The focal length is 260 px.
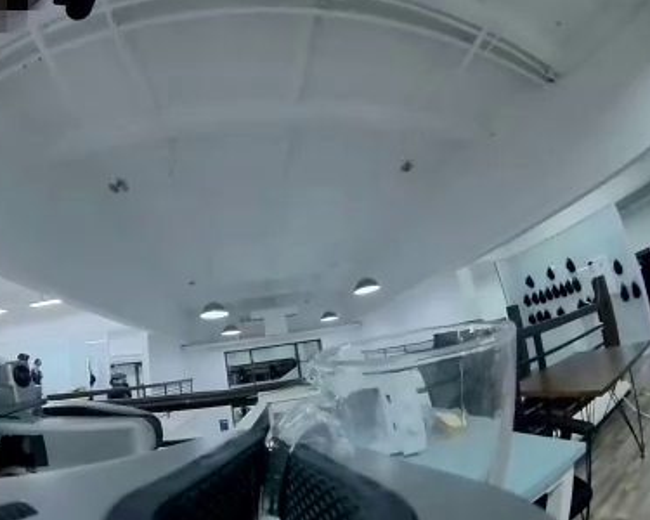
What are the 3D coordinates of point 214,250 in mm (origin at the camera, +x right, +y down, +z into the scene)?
(-1975, -206, 4429)

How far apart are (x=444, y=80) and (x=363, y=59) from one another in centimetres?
99.0

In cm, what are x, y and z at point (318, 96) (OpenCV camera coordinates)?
(-2.6, -170.5, 256.6)

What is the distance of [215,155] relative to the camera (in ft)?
9.354

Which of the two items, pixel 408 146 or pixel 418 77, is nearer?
pixel 418 77

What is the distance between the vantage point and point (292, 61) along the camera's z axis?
84.97 inches

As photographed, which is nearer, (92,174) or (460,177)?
(92,174)

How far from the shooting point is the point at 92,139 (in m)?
1.949

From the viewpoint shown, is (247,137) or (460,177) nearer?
(247,137)

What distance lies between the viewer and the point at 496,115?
3167 mm

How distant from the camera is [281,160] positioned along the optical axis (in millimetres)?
3240

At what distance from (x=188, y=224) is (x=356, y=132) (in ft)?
8.821

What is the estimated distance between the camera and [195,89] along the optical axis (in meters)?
2.097

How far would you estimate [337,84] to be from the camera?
248.3 cm

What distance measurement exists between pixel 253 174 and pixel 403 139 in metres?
1.994

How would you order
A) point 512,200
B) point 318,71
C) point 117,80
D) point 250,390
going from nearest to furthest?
point 250,390 → point 117,80 → point 318,71 → point 512,200

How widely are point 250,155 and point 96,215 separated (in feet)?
6.863

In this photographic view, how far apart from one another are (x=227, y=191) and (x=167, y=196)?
0.824 meters

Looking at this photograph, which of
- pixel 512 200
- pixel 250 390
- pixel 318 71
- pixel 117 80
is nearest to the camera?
pixel 250 390

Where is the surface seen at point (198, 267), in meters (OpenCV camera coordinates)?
(-2.426, 0.109, 4.663)

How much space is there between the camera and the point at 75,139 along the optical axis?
1.831 m

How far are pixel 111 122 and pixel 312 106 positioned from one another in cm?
205.1

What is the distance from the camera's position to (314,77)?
2.364 metres
